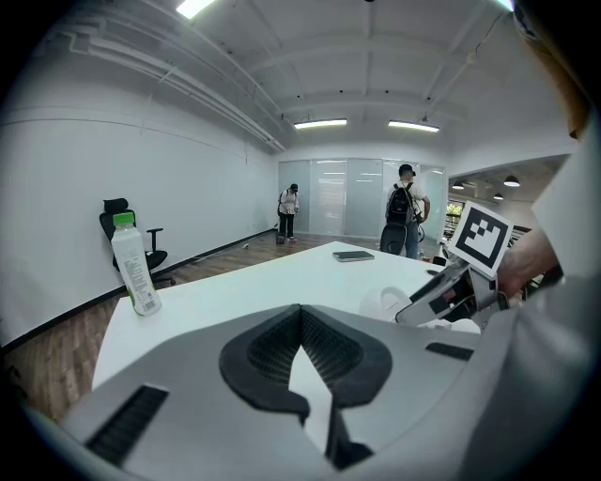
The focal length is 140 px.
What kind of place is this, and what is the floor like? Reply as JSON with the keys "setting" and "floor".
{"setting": "indoor office-like room", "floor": "brown wood-look planks"}

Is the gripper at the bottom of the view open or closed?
Closed or nearly closed

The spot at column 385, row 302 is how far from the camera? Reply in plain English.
The spot at column 385, row 302 sits about 0.19 m away.

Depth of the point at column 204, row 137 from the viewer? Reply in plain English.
I'd say 1.97 m.

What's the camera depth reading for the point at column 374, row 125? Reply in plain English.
Approximately 3.24 m.

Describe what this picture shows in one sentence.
A fisheye view over a gripper shows a white table with a green-capped bottle and a dark flat object on it, a second device with a black-and-white square marker at the right, and two people standing further back in the room.

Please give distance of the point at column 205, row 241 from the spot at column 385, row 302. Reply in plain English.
Around 2.95 m, point to point.

